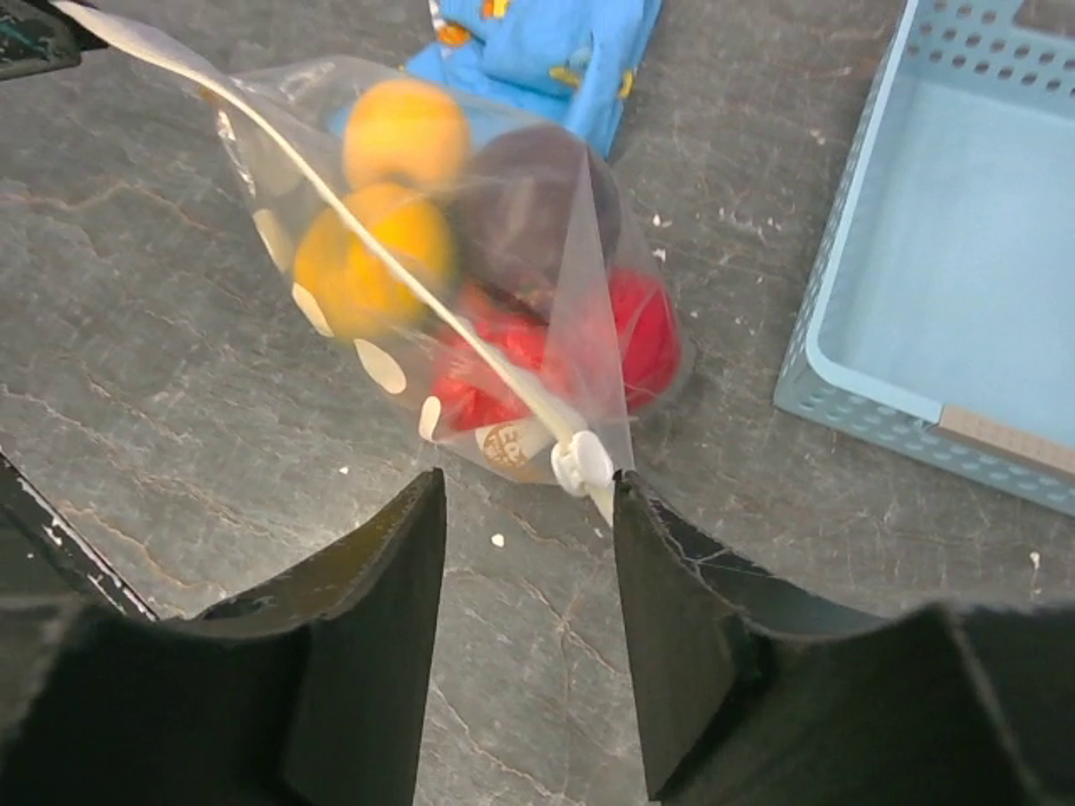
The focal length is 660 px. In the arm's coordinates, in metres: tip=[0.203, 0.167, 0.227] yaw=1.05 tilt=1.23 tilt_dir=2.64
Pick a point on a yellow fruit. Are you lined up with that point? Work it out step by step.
Yellow fruit: at (409, 130)
Going straight down, the gripper lands at: (553, 571)
Offset right in the picture ≈ -0.057 m
Offset up in the picture ≈ 0.176 m
Picture right, in the arm's axes = (cos(yaw), sin(yaw)) = (cos(1.05), sin(1.05)) = (0.498, 0.867)
Picture up, in the arm's axes = (-sin(yaw), cos(yaw)) = (-0.867, 0.498)
Move = offset right * picture right + offset up * picture up = -0.057 * (0.498, 0.867) + 0.176 * (-0.867, 0.498) = (-0.181, 0.038) m
New position = tip + move = (0.203, 0.167) + (-0.181, 0.038) = (0.022, 0.205) m
Length of the move = sqrt((-0.181)^2 + 0.038^2) = 0.185 m
Lined up (within 0.02 m)? 0.185 >= 0.02, so no
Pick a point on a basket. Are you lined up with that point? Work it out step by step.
Basket: at (931, 351)
Going straight down, the gripper lands at: (553, 571)
Offset right in the picture ≈ 0.225 m
Offset up in the picture ≈ 0.122 m
Picture right, in the arm's axes = (cos(yaw), sin(yaw)) = (cos(1.05), sin(1.05)) = (0.498, 0.867)
Picture up, in the arm's axes = (-sin(yaw), cos(yaw)) = (-0.867, 0.498)
Move = offset right * picture right + offset up * picture up = 0.225 * (0.498, 0.867) + 0.122 * (-0.867, 0.498) = (0.006, 0.256) m
New position = tip + move = (0.203, 0.167) + (0.006, 0.256) = (0.209, 0.423) m
Length of the move = sqrt(0.006^2 + 0.256^2) = 0.256 m
Lined up (within 0.02 m)? 0.256 >= 0.02, so no
